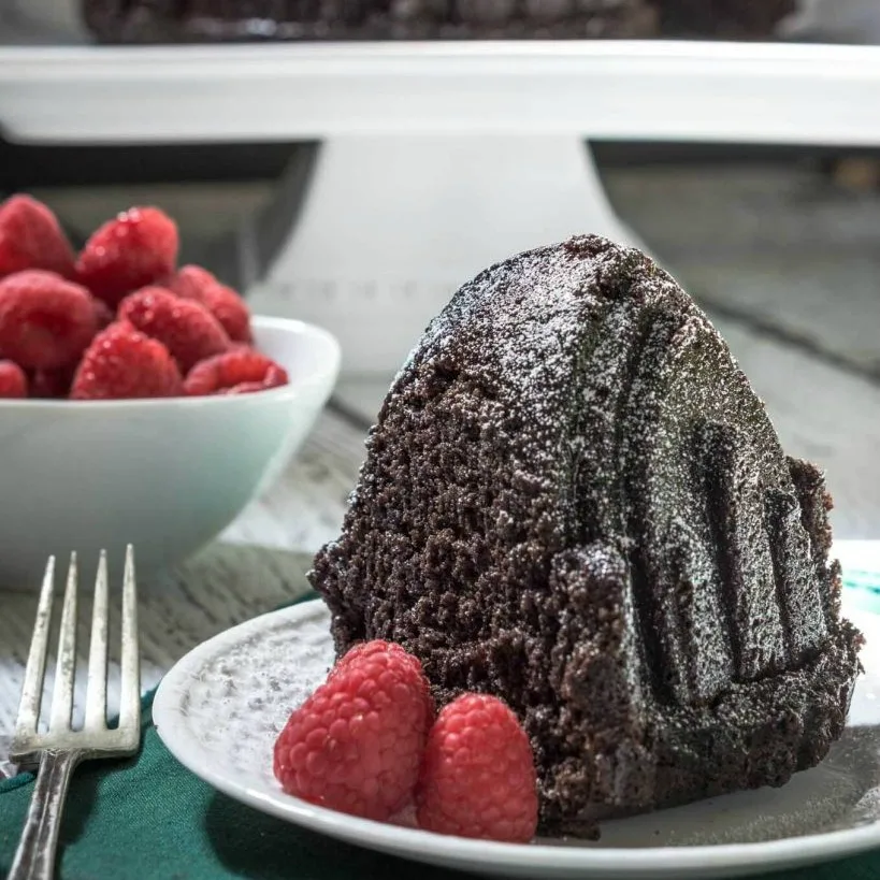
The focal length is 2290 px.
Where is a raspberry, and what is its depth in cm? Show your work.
Location: (358, 739)
Opposite edges: (313, 802), (412, 662)
Size in pixels = sqrt((412 - 313)^2 + (802 - 662)^2) = 171 px
Real size ≈ 2.6 cm
Depth = focal length * real size / size in pixels = 2290 * 2.6 / 171 = 34.8 cm
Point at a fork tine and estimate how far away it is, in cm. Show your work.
Location: (130, 651)
Opposite edges: (130, 546), (130, 729)
Size in pixels = 729 - 546 = 183 px
Real size ≈ 3.4 cm
Depth = focal length * real size / size in pixels = 2290 * 3.4 / 183 = 42.5 cm
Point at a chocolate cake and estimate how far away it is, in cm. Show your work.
Location: (599, 537)
Opposite edges: (452, 301), (753, 787)
Size in pixels = sqrt((753 - 452)^2 + (787 - 301)^2) = 572 px
Real size ≈ 9.3 cm
Depth = focal length * real size / size in pixels = 2290 * 9.3 / 572 = 37.2 cm
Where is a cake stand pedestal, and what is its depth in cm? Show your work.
Location: (423, 228)
Opposite edges: (249, 296), (591, 160)
Size in pixels = sqrt((591 - 249)^2 + (296 - 160)^2) = 368 px
Real size ≈ 11.6 cm
Depth = focal length * real size / size in pixels = 2290 * 11.6 / 368 = 72.2 cm
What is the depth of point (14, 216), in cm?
53.3
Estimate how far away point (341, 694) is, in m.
0.353
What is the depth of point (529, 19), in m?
0.690
